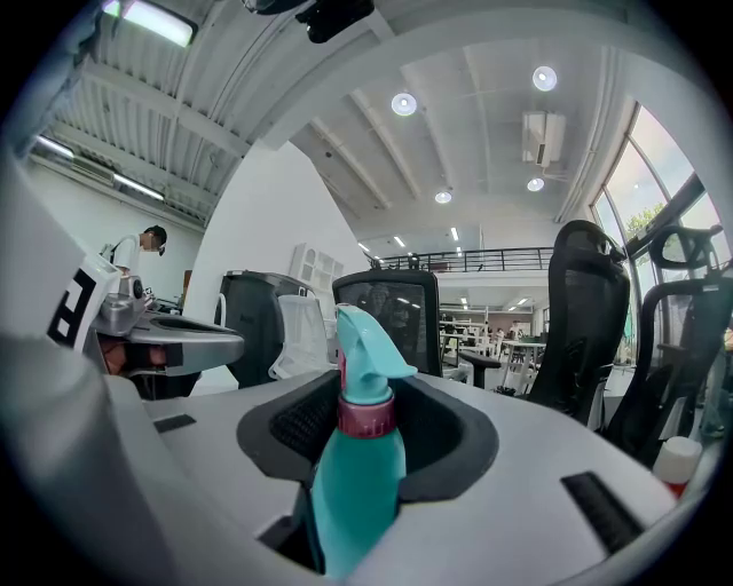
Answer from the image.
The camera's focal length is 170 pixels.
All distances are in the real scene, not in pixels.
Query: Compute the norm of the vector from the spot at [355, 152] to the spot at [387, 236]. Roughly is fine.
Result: About 314 centimetres
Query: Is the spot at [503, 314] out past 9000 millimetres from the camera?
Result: No
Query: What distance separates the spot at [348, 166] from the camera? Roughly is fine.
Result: About 490 centimetres
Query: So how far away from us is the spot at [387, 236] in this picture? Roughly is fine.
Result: About 648 centimetres
